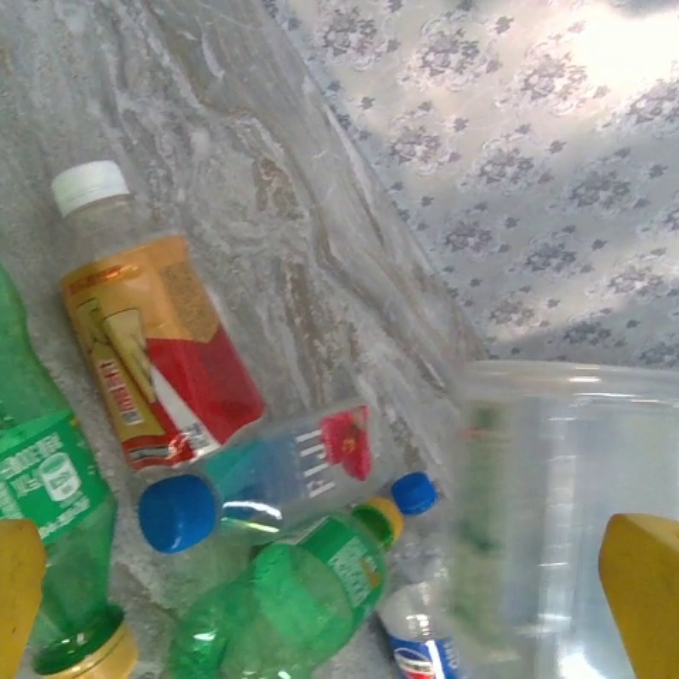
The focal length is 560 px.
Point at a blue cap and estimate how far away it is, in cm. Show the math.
Pixel: (177, 509)
Opposite edges: (140, 526), (215, 501)
Size in the image = sqrt((215 - 140)^2 + (526 - 501)^2) = 79 px
Real size: about 3.3 cm
Depth = focal length * real size / size in the image = 560 * 3.3 / 79 = 23.4 cm
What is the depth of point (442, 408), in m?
0.52
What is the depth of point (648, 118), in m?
0.45
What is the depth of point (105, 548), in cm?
18.8
